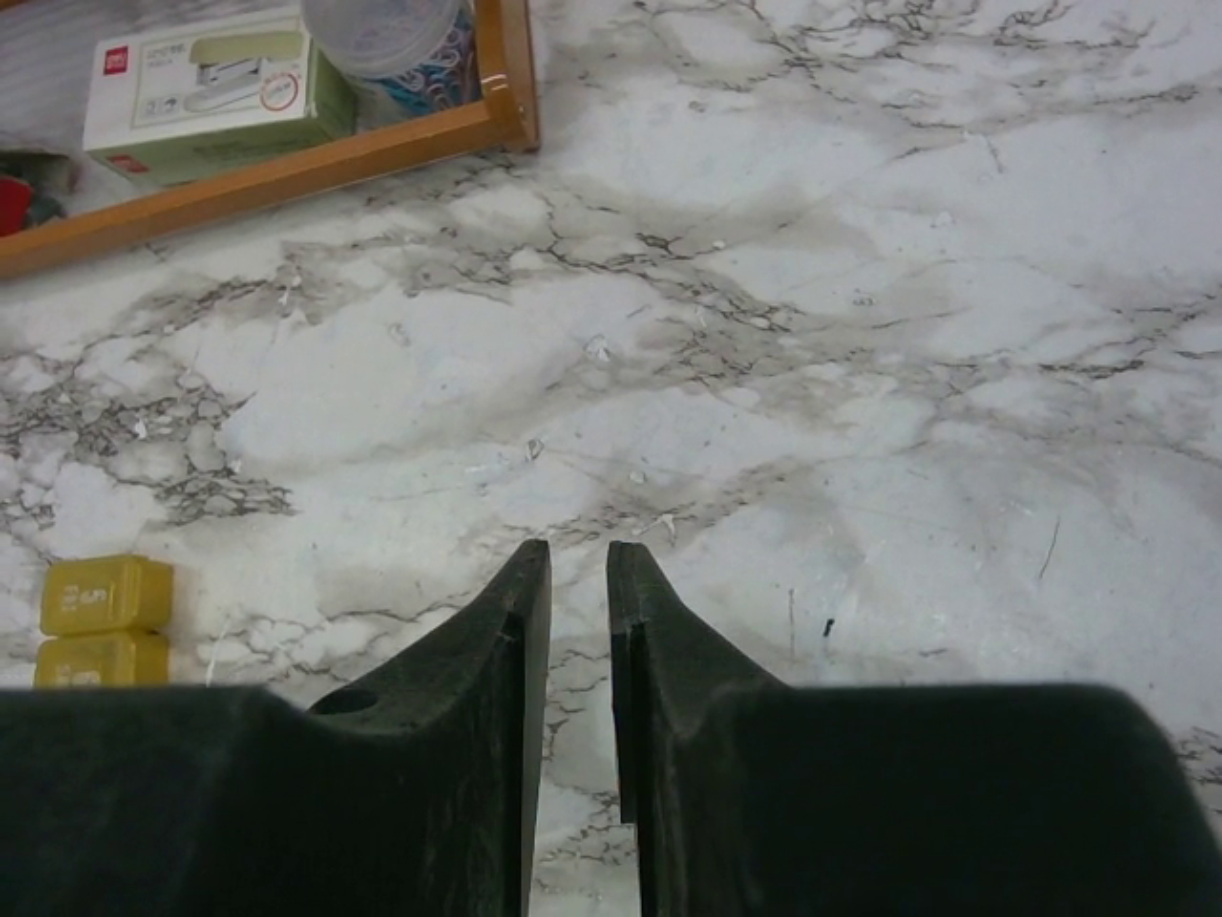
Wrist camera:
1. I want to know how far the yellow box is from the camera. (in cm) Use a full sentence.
The depth of the yellow box is 28.2 cm.
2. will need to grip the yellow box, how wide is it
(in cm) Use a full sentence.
Width-wise, the yellow box comes in at 2.9 cm.
